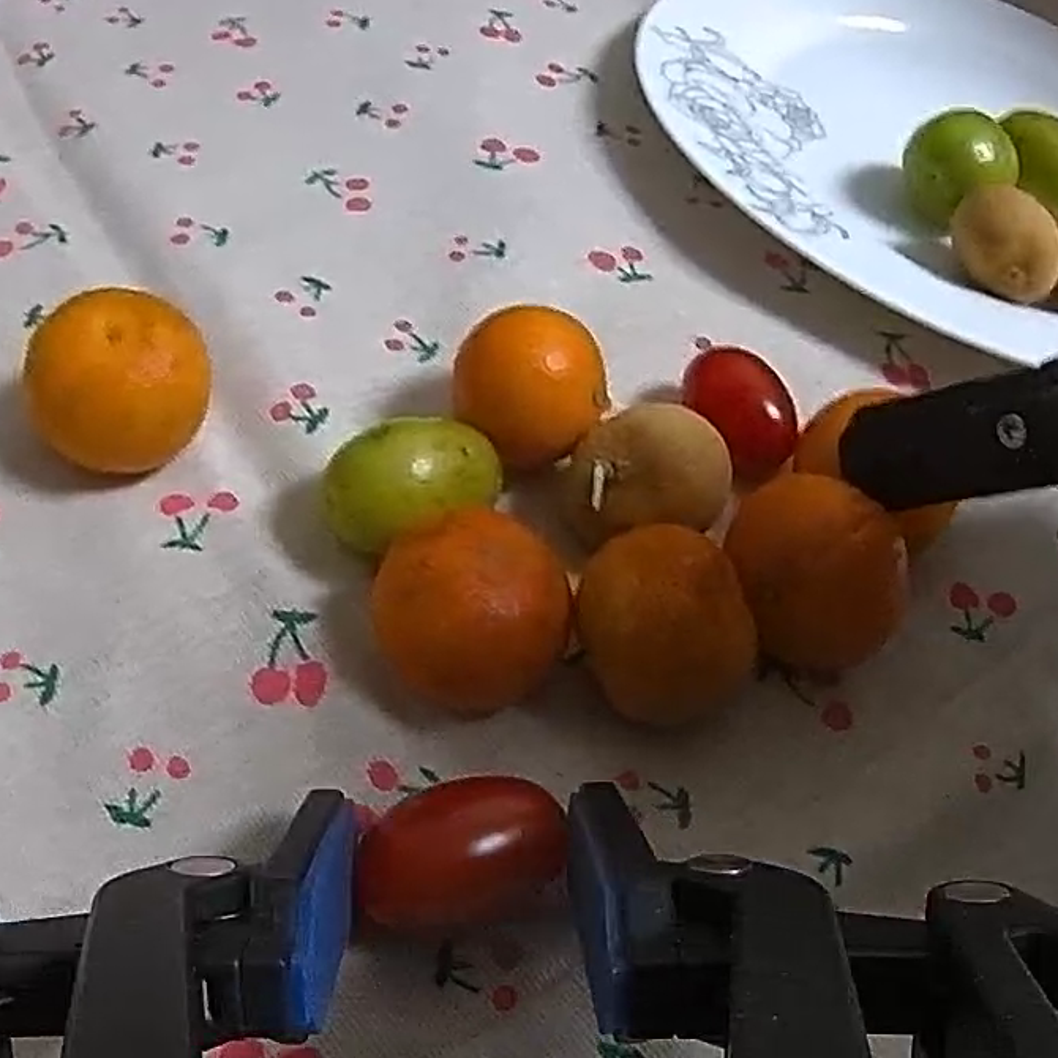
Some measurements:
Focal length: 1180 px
the orange @ [114, 363] breadth (centimeters):
3.4
depth of the orange @ [114, 363] (centimeters):
19.7
